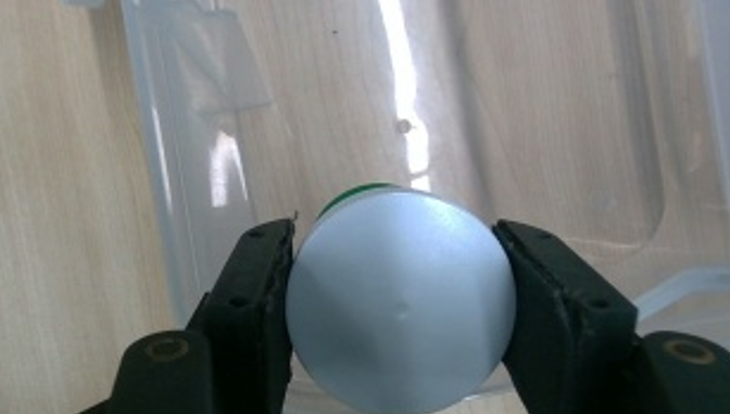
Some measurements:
Is the point at (405, 281) more in the foreground than the point at (372, 117)?
=> yes
Give a pixel on any box wall, and its distance along the optical axis in centimeters.
=> (162, 146), 21.4 cm
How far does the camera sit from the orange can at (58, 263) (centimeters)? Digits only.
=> no orange can in this image
